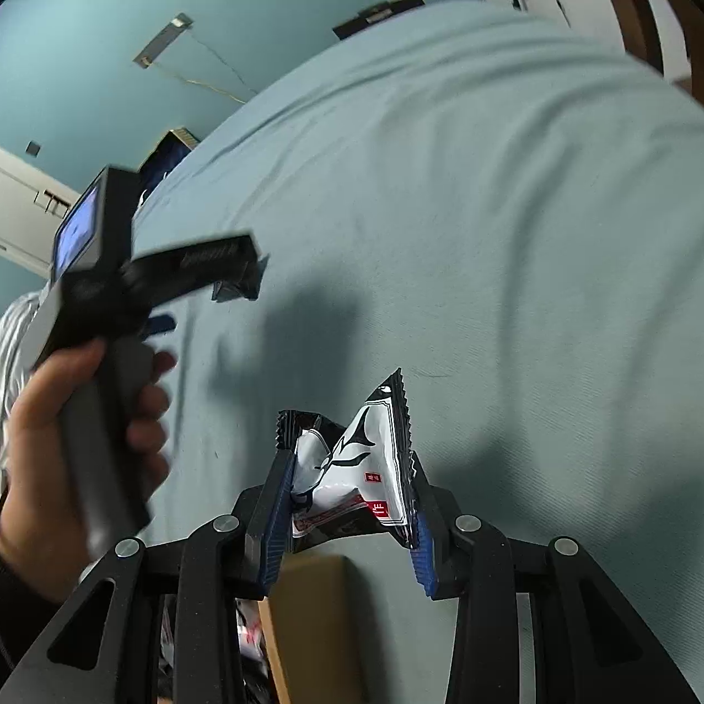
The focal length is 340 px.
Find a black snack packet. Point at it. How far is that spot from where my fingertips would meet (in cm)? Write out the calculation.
Where the fingertips would meet: pixel (349, 467), depth ≈ 12.9 cm
Black snack packet: pixel (353, 473), depth ≈ 10.0 cm
Ahead = object depth - fingertip depth = 10.0 - 12.9 = -2.9 cm
Right of the fingertips ≈ 0.1 cm
Down from the fingertips ≈ -0.6 cm
Distance = sqrt(ahead^2 + right^2 + down^2) = sqrt((-2.9)^2 + 0.1^2 + (-0.6)^2) = 3.0 cm
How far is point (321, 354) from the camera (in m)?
0.239
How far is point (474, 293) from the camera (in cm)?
18.9
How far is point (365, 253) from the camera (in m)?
0.244
